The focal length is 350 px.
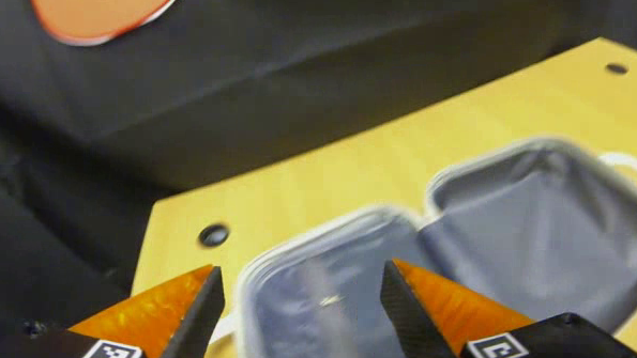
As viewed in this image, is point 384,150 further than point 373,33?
Yes

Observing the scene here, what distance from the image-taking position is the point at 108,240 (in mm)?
580

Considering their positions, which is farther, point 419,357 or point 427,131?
point 427,131

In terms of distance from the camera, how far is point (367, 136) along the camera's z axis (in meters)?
0.57

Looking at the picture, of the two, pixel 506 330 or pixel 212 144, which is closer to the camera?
pixel 506 330

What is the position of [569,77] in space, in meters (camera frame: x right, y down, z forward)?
(0.520, -0.207, 0.528)

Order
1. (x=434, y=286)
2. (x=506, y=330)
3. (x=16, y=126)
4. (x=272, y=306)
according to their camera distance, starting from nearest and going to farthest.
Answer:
(x=506, y=330) → (x=434, y=286) → (x=272, y=306) → (x=16, y=126)

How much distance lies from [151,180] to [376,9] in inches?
19.22

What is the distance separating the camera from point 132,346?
7.3 cm

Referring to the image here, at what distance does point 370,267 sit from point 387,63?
0.36 metres

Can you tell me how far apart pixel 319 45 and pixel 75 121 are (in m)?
0.41

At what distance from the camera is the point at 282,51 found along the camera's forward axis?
45.6 cm

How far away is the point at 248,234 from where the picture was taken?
1.498ft

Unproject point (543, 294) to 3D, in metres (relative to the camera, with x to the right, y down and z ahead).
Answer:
(0.216, 0.138, 0.261)

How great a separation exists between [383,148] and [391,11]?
0.810 ft

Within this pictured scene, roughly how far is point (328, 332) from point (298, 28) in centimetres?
43.5

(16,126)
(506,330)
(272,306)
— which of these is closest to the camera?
(506,330)

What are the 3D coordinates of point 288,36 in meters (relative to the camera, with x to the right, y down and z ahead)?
(-0.042, -0.230, 0.444)

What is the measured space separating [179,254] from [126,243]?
24.0cm

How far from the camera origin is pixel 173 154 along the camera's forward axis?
0.52 meters

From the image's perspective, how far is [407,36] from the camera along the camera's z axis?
0.48 meters

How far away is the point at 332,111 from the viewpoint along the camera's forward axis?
0.54m

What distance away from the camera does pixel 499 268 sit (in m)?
0.30
